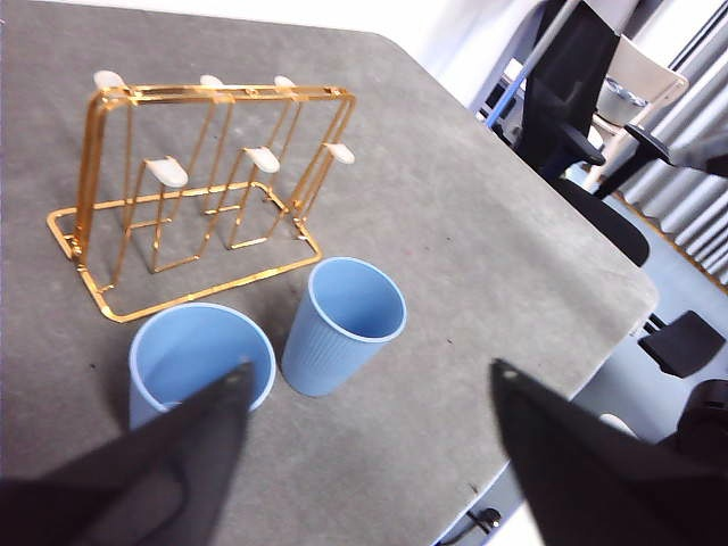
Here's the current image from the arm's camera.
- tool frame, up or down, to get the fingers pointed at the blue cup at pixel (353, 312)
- down
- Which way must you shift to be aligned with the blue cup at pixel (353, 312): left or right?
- left
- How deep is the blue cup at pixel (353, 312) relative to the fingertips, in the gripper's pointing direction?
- 29.4 cm
